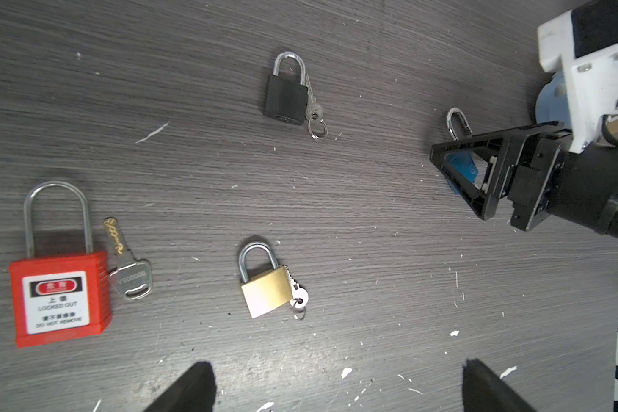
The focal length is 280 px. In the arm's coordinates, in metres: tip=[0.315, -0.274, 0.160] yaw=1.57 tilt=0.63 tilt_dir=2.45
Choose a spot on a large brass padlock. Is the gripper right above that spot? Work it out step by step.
Large brass padlock: pixel (266, 289)
Where the gripper would land: (255, 290)
Gap right in the image ≈ 0.008 m
Gap up in the image ≈ 0.000 m
Image right, in the arm's axes = (cos(yaw), sin(yaw)) = (cos(1.57), sin(1.57)) = (0.001, 1.000)
Image up, in the arm's axes = (-sin(yaw), cos(yaw)) = (-1.000, 0.001)
Move = gap right × image right + gap up × image up = 0.008 × (0.001, 1.000) + 0.000 × (-1.000, 0.001) = (0.000, 0.008) m
Goal = tip + move = (0.315, -0.274) + (0.000, 0.008) = (0.315, -0.266) m
Length of the move = √(0.000² + 0.008²) = 0.008 m
Lined up (within 0.02 m)? 0.008 < 0.02, so yes
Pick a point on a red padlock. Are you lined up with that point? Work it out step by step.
Red padlock: pixel (60, 287)
Where the gripper would land: (255, 290)
Gap right in the image ≈ -0.111 m
Gap up in the image ≈ 0.014 m
Image right, in the arm's axes = (cos(yaw), sin(yaw)) = (cos(1.57), sin(1.57)) = (0.001, 1.000)
Image up, in the arm's axes = (-sin(yaw), cos(yaw)) = (-1.000, 0.001)
Move = gap right × image right + gap up × image up = -0.111 × (0.001, 1.000) + 0.014 × (-1.000, 0.001) = (-0.014, -0.111) m
Goal = tip + move = (0.315, -0.274) + (-0.014, -0.111) = (0.301, -0.385) m
Length of the move = √((-0.014)² + (-0.111)²) = 0.112 m
Lined up (within 0.02 m)? 0.112 ≥ 0.02, so no
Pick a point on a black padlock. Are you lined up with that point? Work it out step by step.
Black padlock: pixel (286, 93)
Where the gripper would land: (255, 290)
Gap right in the image ≈ 0.022 m
Gap up in the image ≈ 0.143 m
Image right, in the arm's axes = (cos(yaw), sin(yaw)) = (cos(1.57), sin(1.57)) = (0.001, 1.000)
Image up, in the arm's axes = (-sin(yaw), cos(yaw)) = (-1.000, 0.001)
Move = gap right × image right + gap up × image up = 0.022 × (0.001, 1.000) + 0.143 × (-1.000, 0.001) = (-0.143, 0.022) m
Goal = tip + move = (0.315, -0.274) + (-0.143, 0.022) = (0.172, -0.252) m
Length of the move = √((-0.143)² + 0.022²) = 0.145 m
Lined up (within 0.02 m)? 0.145 ≥ 0.02, so no
